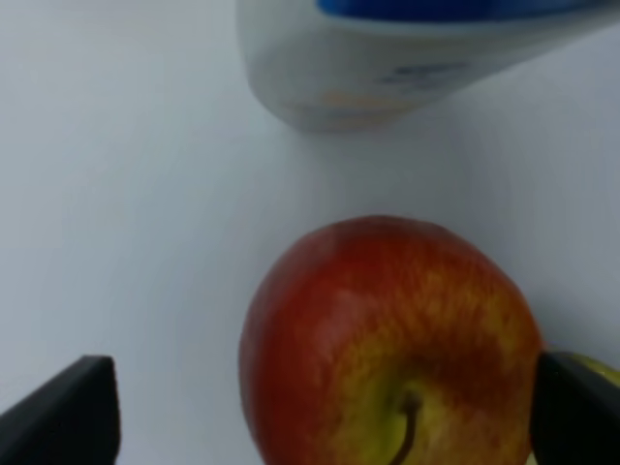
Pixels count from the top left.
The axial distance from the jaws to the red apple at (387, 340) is 1 cm.
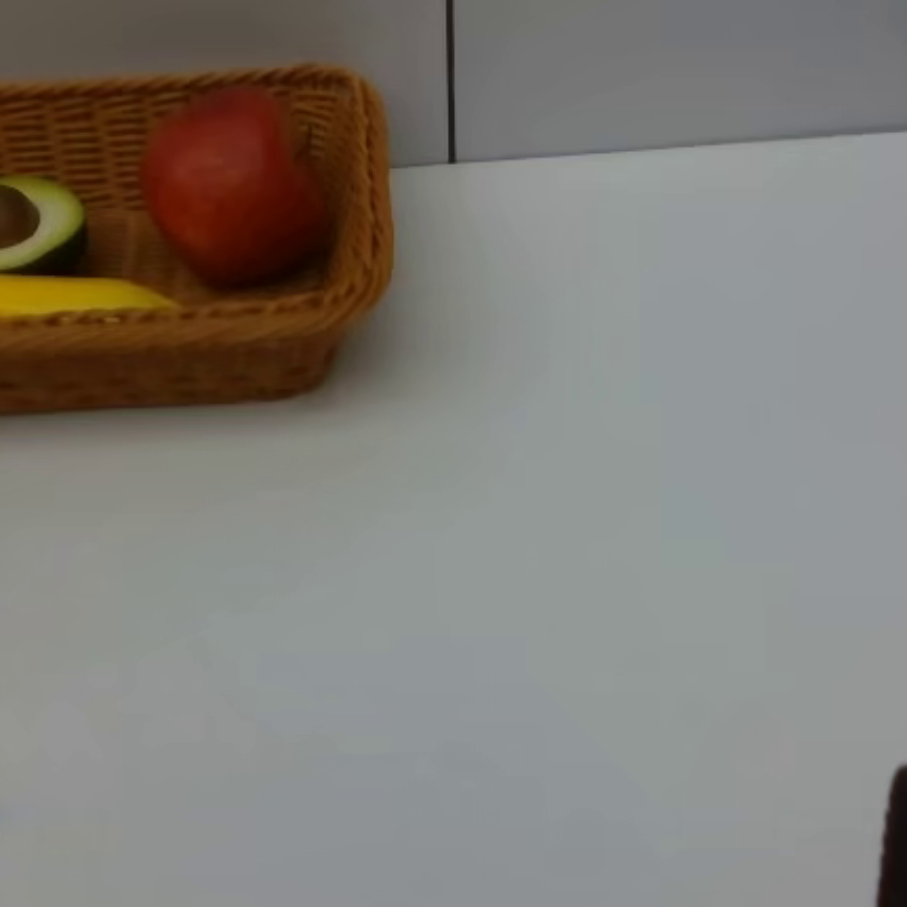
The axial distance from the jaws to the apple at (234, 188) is 44 cm.
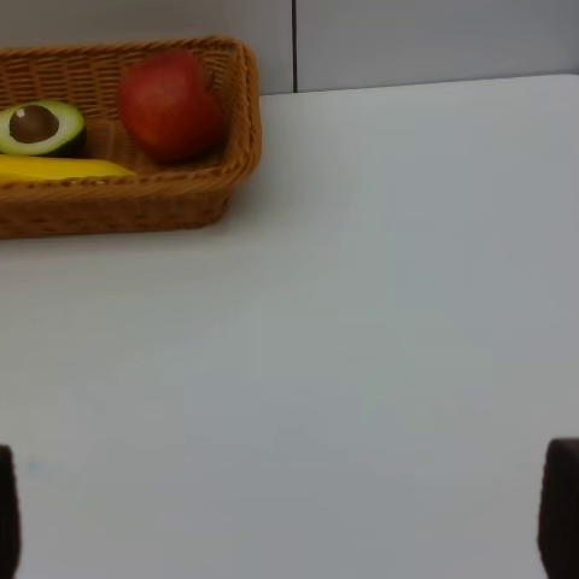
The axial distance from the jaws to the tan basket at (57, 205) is 39 cm.
